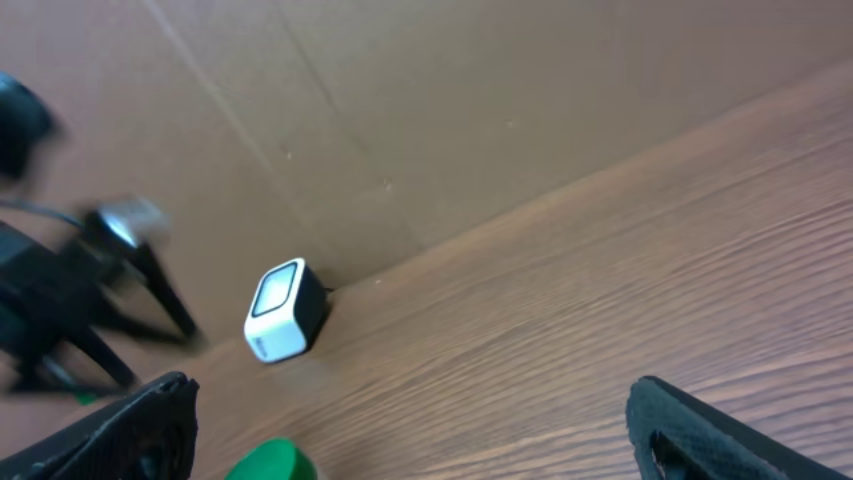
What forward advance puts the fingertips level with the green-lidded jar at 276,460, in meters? Roughly 0.122 m.
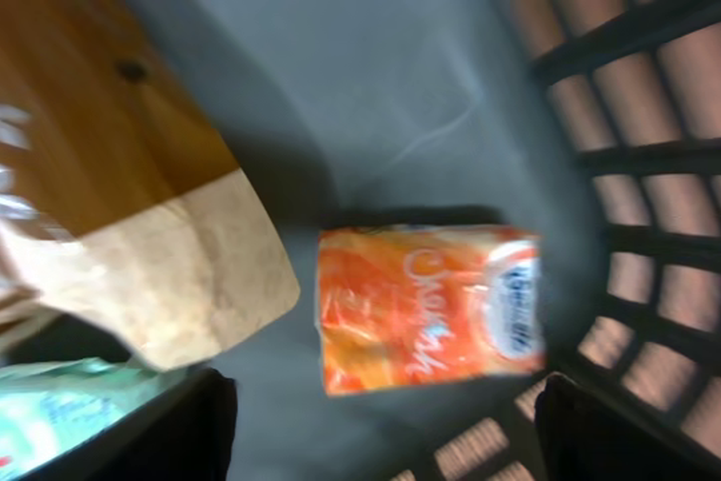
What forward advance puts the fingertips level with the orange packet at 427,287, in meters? Roughly 0.045 m.
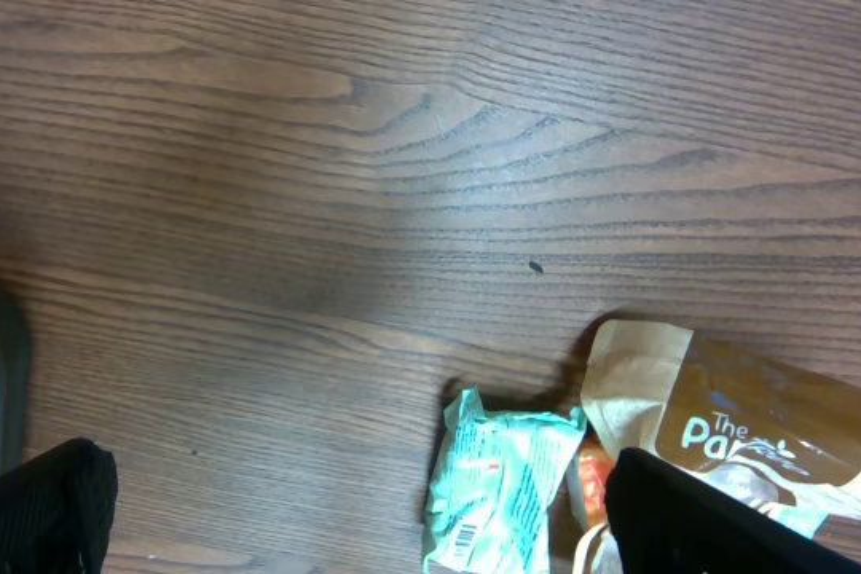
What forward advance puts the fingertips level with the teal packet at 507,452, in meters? Roughly 0.131 m.
